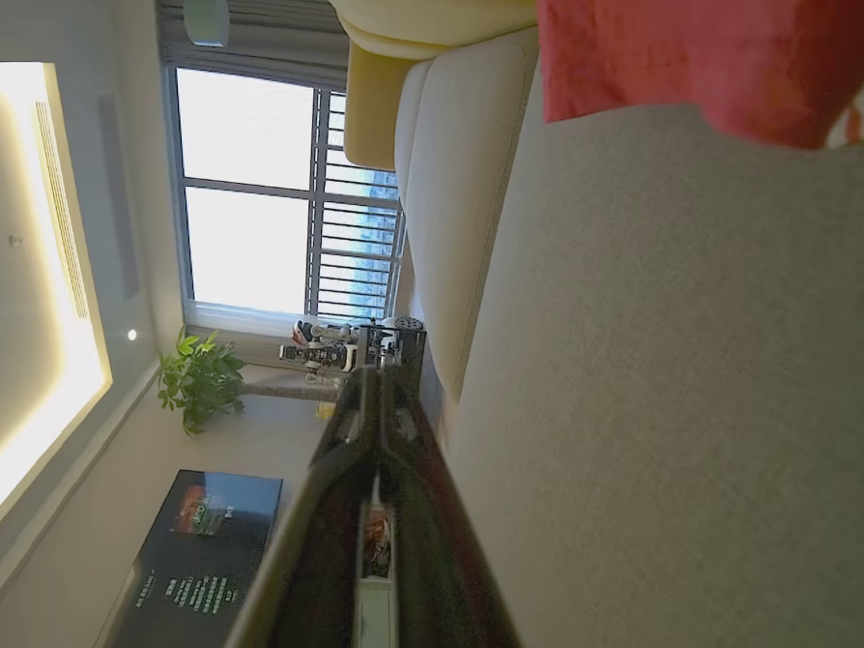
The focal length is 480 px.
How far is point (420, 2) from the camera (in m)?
0.596
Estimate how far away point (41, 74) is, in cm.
264.6
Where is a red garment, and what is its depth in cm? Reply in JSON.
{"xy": [755, 35], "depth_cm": 8.3}
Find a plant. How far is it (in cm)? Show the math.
Position in the image: (201, 380)
Edges: (200, 433), (202, 342)
Apparent size = √((202 − 200)² + (433 − 342)²) = 91 px
Actual size ≈ 72.4 cm
Depth = focal length × actual size ÷ apparent size = 480 × 72.4 ÷ 91 = 381.9 cm
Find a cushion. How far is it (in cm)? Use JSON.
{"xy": [454, 252], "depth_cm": 73.5}
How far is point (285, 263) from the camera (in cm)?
437.9
